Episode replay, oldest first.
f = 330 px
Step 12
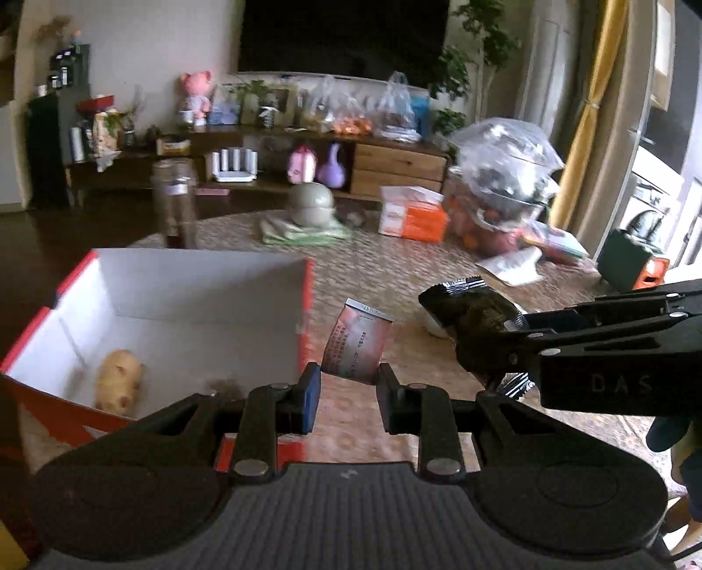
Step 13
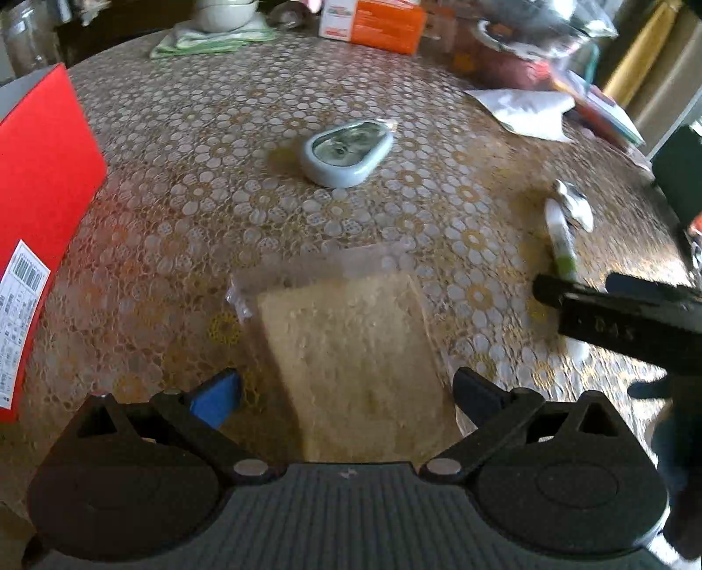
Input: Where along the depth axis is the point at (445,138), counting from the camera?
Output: Its depth is about 0.274 m.
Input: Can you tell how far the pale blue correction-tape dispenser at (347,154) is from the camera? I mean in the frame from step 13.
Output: About 0.220 m.
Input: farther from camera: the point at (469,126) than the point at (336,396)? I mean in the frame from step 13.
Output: yes
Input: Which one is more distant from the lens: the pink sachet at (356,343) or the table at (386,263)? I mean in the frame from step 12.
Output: That would be the table.
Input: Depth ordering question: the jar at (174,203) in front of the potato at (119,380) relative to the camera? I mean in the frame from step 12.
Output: no
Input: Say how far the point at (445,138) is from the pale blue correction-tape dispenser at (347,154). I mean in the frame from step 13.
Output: About 0.116 m apart.
